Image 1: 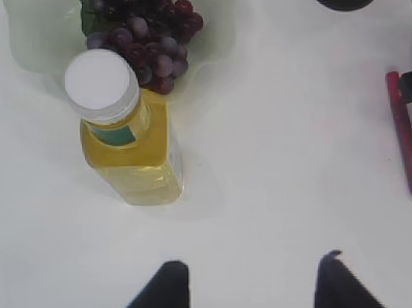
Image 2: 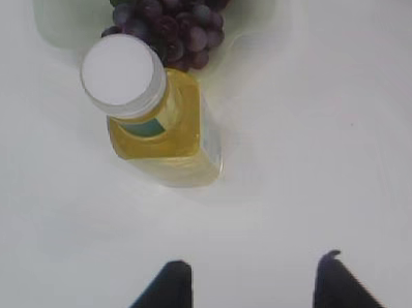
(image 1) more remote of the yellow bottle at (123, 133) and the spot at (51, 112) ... The spot at (51, 112)
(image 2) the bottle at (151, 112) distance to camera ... 27.7 cm
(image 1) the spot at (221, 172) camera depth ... 48.1 cm
